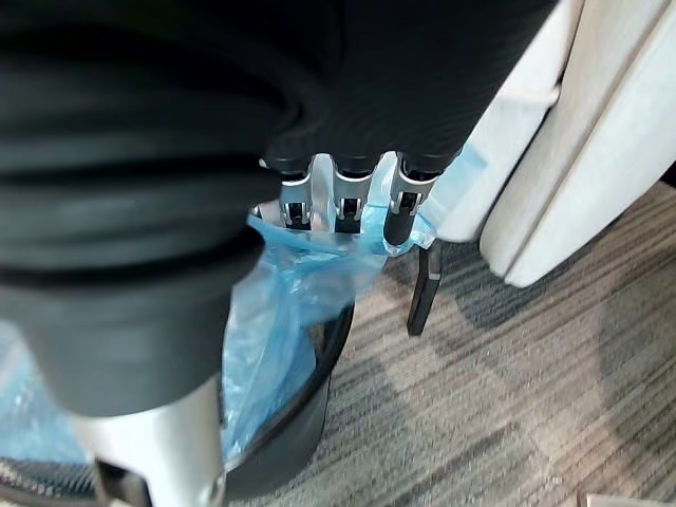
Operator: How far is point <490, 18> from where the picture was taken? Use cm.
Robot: 4.9
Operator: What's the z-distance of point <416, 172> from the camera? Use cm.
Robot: 11.4
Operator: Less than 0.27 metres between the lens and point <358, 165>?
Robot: Yes.
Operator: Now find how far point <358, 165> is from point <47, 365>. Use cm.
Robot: 9.9
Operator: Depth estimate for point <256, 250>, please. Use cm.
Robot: 6.0
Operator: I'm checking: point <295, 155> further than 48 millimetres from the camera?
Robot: Yes.
